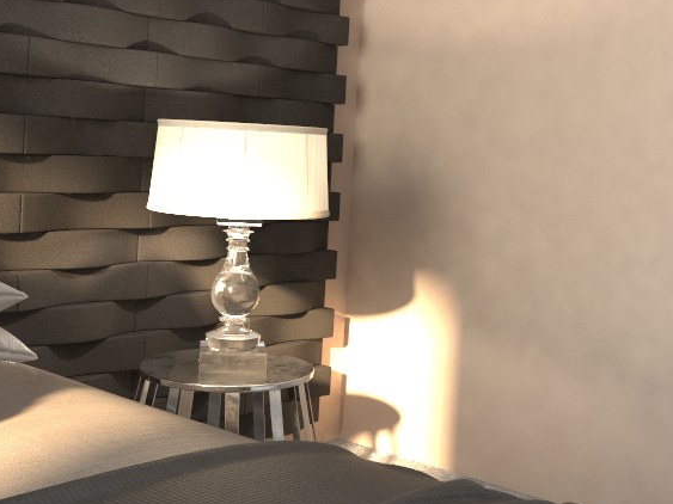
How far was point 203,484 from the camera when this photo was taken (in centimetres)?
136

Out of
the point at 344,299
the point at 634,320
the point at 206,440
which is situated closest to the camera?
the point at 206,440

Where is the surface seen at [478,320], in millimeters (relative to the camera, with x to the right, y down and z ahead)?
(463, 222, 3421)

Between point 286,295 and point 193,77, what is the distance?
2.58ft

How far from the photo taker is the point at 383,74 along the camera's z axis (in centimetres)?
365

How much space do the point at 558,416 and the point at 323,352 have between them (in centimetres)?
91

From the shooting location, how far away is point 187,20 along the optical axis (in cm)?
305

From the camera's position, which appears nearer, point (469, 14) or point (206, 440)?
point (206, 440)

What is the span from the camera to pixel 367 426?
377 cm

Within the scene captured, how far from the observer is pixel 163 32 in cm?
301

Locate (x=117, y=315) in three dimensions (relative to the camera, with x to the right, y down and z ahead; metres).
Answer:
(-0.61, 0.17, 3.00)

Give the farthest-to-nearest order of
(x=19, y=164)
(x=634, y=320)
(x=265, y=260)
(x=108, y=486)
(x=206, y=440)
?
1. (x=265, y=260)
2. (x=634, y=320)
3. (x=19, y=164)
4. (x=206, y=440)
5. (x=108, y=486)

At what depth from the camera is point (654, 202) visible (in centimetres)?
297

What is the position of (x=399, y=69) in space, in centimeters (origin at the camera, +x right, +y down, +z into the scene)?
(22, -63, 359)

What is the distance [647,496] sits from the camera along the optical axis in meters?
3.05

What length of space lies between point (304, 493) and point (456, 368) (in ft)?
7.16

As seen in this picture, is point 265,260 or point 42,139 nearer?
point 42,139

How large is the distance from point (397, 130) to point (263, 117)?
0.52 meters

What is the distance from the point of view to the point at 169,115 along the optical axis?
3.05m

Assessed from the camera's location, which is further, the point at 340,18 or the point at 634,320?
the point at 340,18

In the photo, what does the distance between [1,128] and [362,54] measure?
1457 millimetres

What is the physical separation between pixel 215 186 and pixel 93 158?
490 millimetres

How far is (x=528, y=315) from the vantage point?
329 cm
